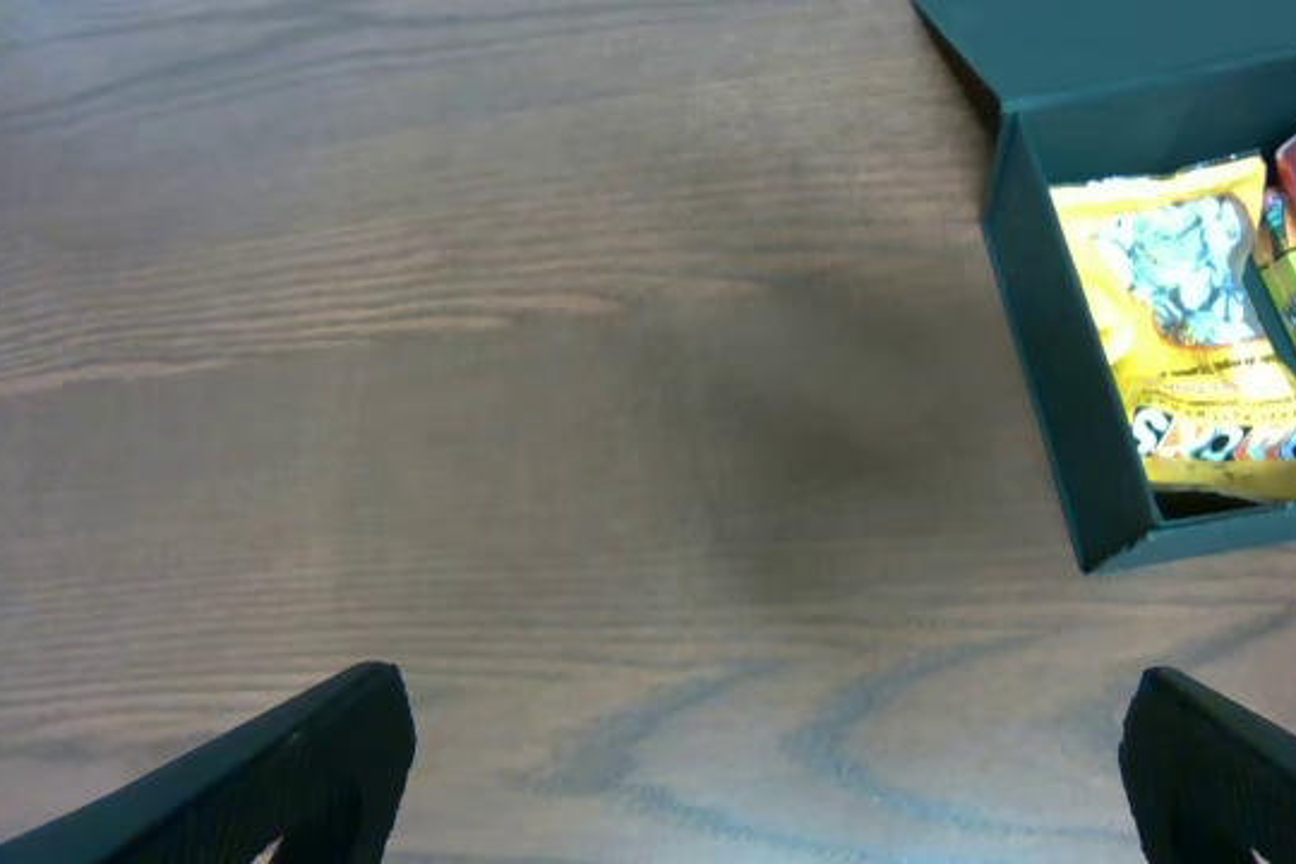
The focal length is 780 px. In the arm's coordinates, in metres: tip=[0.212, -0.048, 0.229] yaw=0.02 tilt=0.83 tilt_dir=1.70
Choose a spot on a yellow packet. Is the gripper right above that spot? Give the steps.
Yellow packet: pixel (1237, 435)
Spot straight below the gripper: (821, 727)
Gap right in the image ≈ 0.166 m
Gap up in the image ≈ 0.108 m
Image right, in the arm's axes = (cos(yaw), sin(yaw)) = (cos(0.02), sin(0.02)) = (1.000, 0.020)
Image up, in the arm's axes = (-sin(yaw), cos(yaw)) = (-0.020, 1.000)
Move = gap right × image right + gap up × image up = 0.166 × (1.000, 0.020) + 0.108 × (-0.020, 1.000) = (0.164, 0.111) m
Goal = tip + move = (0.212, -0.048) + (0.164, 0.111) = (0.376, 0.063) m
Distance to move = √(0.164² + 0.111²) = 0.198 m
Lined up (within 0.02 m)? 0.198 ≥ 0.02, so no
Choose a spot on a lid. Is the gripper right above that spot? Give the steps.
Lid: pixel (1045, 49)
Spot straight below the gripper: (821, 727)
Gap right in the image ≈ 0.107 m
Gap up in the image ≈ 0.284 m
Image right, in the arm's axes = (cos(yaw), sin(yaw)) = (cos(0.02), sin(0.02)) = (1.000, 0.020)
Image up, in the arm's axes = (-sin(yaw), cos(yaw)) = (-0.020, 1.000)
Move = gap right × image right + gap up × image up = 0.107 × (1.000, 0.020) + 0.284 × (-0.020, 1.000) = (0.101, 0.286) m
Goal = tip + move = (0.212, -0.048) + (0.101, 0.286) = (0.313, 0.238) m
Distance to move = √(0.101² + 0.286²) = 0.303 m
Lined up (within 0.02 m)? 0.303 ≥ 0.02, so no
